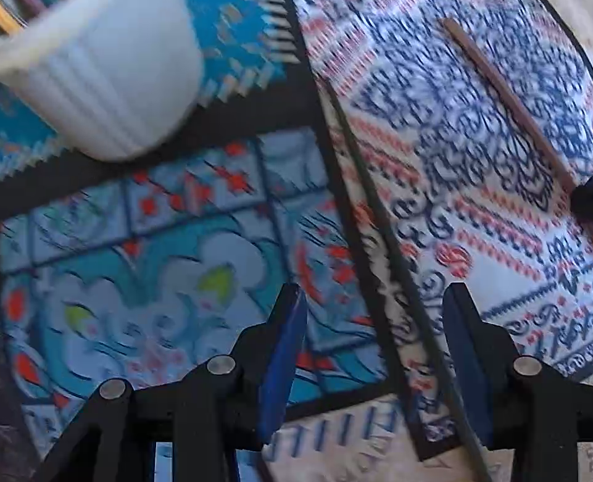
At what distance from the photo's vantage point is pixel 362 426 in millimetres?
142

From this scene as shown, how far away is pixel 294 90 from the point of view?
17.4cm

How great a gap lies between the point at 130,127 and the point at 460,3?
20.0 cm

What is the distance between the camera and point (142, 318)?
15.7 centimetres

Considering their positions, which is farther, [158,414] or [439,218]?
[439,218]

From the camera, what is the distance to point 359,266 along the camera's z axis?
0.511 feet

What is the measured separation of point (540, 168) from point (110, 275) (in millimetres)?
215

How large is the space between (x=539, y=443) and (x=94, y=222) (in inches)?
7.41

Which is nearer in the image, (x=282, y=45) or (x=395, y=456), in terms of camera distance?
(x=395, y=456)

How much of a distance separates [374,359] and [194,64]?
0.155 m

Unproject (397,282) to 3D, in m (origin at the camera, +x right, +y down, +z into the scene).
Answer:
(0.041, 0.018, 0.153)

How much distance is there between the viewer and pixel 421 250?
15.5 cm

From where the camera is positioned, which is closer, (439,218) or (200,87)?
(439,218)

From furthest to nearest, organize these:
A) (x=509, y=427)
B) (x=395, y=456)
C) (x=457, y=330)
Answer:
(x=395, y=456)
(x=457, y=330)
(x=509, y=427)

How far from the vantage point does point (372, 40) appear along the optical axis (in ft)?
0.587

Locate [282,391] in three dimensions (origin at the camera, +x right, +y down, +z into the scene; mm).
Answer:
(-5, 37, 89)

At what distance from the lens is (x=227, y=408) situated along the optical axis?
7.4cm

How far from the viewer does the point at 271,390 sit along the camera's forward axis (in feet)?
0.268

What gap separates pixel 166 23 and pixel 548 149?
0.623 feet

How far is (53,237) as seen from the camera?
0.551ft

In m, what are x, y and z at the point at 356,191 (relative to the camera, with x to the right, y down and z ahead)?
(0.026, -0.022, 0.162)

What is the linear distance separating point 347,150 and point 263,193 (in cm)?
4.2

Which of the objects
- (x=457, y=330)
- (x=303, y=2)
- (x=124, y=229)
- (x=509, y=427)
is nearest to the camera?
(x=509, y=427)
